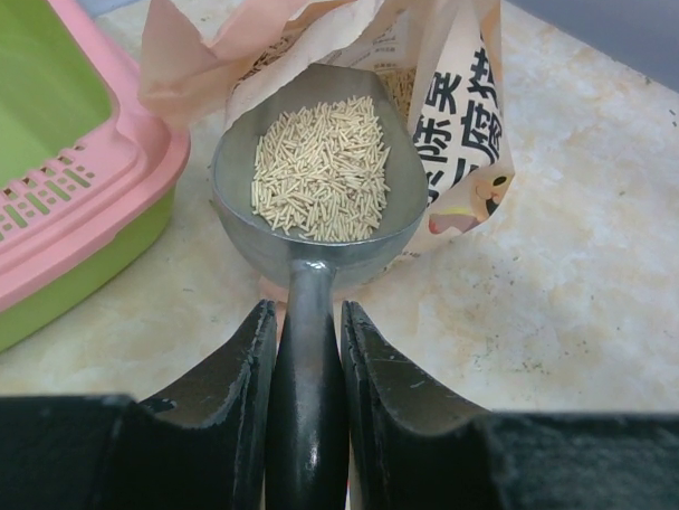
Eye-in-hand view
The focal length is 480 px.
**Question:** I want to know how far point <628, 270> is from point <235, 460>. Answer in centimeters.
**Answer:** 40.7 cm.

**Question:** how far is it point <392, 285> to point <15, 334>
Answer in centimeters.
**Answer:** 25.7 cm.

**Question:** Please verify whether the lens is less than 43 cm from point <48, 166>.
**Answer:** Yes.

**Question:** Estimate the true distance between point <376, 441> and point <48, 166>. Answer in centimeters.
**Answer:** 28.5 cm.

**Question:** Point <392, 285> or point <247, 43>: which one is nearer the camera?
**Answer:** Point <247, 43>.

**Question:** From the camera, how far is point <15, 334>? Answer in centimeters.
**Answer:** 29.0 cm.

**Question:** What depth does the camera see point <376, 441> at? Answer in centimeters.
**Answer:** 7.7 cm.

